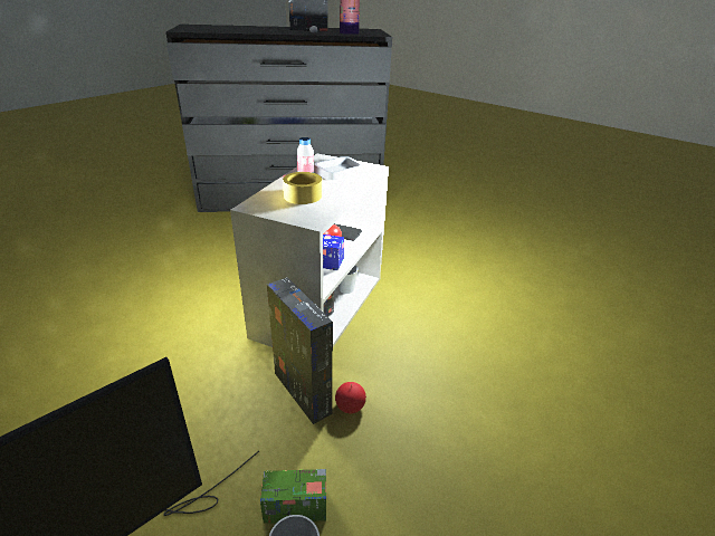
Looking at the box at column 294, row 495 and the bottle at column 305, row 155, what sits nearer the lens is the box.
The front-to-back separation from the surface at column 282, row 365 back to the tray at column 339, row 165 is 220 millimetres.
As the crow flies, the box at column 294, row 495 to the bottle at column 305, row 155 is 847 millimetres.
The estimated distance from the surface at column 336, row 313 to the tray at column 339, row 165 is 459 millimetres.
